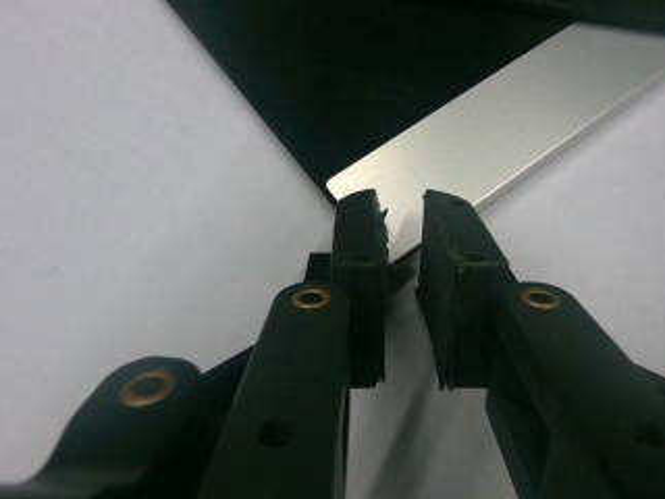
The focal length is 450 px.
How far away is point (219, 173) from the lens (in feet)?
0.430

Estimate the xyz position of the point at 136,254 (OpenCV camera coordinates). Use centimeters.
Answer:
(-5.1, 0.1, 12.3)

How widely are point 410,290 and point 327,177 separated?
0.042 meters

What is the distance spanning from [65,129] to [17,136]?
1.5cm

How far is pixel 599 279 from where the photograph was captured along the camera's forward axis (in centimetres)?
10.3

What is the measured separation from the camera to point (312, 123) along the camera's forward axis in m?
0.133

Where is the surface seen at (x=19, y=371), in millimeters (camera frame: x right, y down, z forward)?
(-74, 29, 114)

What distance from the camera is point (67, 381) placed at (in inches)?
4.38

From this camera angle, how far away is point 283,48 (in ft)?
0.481

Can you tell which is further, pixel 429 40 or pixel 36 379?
pixel 429 40

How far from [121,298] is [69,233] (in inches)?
1.06

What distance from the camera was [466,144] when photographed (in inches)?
4.48

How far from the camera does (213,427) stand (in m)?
0.063

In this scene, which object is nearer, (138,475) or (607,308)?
(138,475)

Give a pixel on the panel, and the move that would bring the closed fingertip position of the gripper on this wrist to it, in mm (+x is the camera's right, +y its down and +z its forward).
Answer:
[514, 115], offset (34, -31, 10)

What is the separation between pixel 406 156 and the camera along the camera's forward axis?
0.115 metres

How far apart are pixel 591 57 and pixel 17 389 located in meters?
0.178
